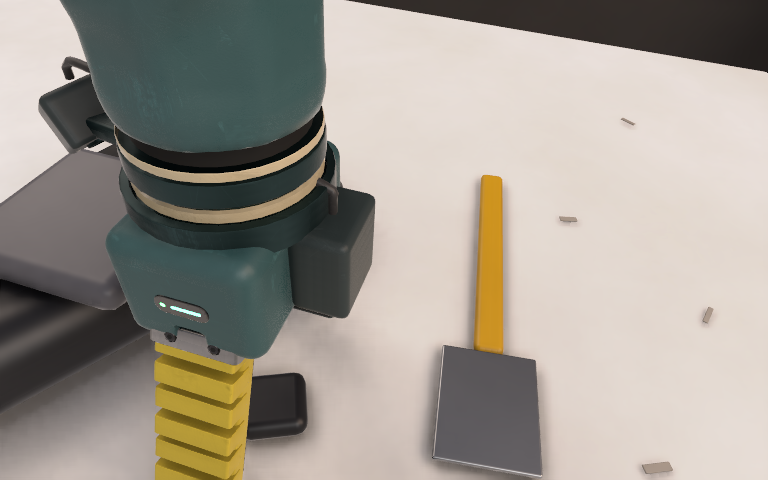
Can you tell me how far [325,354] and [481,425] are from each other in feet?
0.317

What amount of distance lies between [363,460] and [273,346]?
87mm

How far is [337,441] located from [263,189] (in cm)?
17.1

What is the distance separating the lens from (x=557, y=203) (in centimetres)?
43.3

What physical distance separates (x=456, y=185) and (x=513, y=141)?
9.4cm

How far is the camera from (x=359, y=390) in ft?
0.977

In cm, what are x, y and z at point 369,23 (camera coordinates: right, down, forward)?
(-1.9, -27.8, 68.8)

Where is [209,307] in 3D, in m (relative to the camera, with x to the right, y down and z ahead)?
(-0.054, 0.021, 0.165)

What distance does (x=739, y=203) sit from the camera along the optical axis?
0.447 metres

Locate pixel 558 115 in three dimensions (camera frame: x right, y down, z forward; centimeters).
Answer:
(17.6, -12.6, 53.9)

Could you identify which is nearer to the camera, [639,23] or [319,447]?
[319,447]

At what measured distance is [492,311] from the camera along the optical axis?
33.5 centimetres

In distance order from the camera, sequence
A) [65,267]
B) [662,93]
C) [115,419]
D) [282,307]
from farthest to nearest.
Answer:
[662,93]
[115,419]
[65,267]
[282,307]

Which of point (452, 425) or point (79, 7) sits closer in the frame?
point (79, 7)

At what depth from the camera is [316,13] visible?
138mm

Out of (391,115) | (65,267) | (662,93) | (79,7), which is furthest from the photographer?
(662,93)

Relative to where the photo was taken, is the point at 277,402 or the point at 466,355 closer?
the point at 277,402

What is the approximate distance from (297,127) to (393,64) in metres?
0.485

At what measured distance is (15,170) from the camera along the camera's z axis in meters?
0.424

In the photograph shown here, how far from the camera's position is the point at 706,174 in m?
0.476

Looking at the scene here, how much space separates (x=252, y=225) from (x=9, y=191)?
35.1 cm

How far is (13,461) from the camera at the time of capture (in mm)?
259

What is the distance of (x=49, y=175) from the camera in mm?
305
